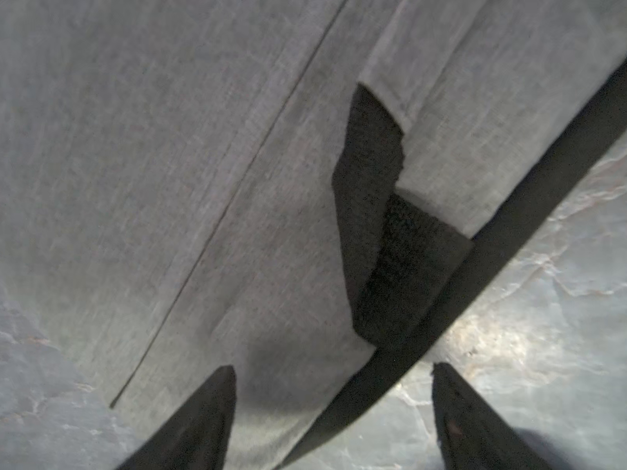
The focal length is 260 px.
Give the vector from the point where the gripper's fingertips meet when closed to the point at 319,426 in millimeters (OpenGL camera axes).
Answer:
(-2, -29, -20)

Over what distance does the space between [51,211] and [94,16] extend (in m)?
0.077

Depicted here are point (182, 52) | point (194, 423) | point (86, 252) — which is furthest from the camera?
point (86, 252)

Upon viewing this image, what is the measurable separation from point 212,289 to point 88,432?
0.485 feet

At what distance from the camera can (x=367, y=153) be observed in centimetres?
8.0

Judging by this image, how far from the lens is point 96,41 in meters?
0.102

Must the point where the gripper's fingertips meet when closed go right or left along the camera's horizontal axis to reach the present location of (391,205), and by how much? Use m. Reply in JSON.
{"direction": "right", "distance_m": 0.021}

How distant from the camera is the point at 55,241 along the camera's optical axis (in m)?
0.122

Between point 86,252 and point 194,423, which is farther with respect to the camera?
point 86,252

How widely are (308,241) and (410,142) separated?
0.154 ft

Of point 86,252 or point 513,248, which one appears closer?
point 513,248

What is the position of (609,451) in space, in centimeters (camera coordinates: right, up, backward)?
(12.5, -8.6, -10.6)

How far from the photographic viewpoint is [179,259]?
0.113 m

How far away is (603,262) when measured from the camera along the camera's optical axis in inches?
3.77

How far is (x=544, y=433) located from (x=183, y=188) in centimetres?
18.0

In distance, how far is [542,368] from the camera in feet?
0.350

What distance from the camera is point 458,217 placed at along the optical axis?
0.086m

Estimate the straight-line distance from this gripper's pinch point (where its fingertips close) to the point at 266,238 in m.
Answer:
0.053

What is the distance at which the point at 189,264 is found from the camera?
4.45 inches

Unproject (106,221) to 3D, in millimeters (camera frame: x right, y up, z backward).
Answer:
(-87, 5, -114)

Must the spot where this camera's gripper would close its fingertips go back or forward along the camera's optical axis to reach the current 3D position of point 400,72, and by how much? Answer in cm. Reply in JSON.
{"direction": "back", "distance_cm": 1.9}

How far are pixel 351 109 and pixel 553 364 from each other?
126mm

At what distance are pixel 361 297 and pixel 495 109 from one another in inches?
2.78

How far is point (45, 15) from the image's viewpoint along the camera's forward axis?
0.335 ft

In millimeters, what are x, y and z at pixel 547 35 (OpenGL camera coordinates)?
(68, 54, -72)

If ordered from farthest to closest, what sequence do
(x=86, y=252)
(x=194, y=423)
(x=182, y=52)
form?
(x=86, y=252)
(x=182, y=52)
(x=194, y=423)

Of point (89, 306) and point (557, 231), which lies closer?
point (557, 231)
